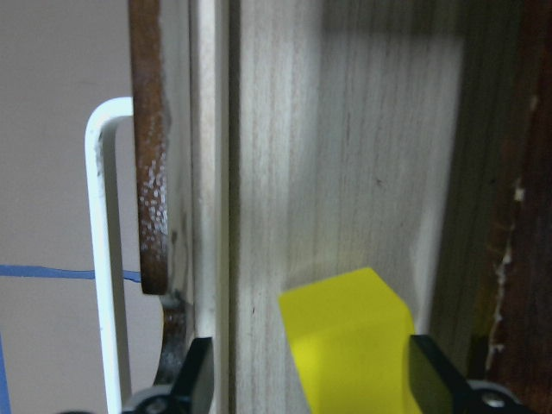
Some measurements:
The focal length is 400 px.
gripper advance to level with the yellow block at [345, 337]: 0.01 meters
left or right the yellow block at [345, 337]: right
